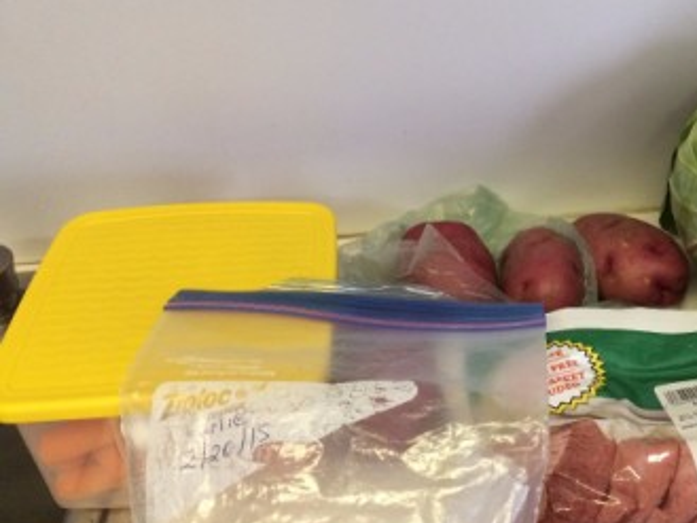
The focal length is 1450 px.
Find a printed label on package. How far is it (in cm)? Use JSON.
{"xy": [246, 433], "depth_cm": 66.1}
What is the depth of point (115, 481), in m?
0.77
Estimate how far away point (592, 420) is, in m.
0.74
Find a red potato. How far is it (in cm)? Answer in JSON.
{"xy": [634, 261], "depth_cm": 87.5}
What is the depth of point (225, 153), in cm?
90.9
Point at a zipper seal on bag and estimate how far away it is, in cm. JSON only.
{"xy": [369, 308], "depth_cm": 72.0}
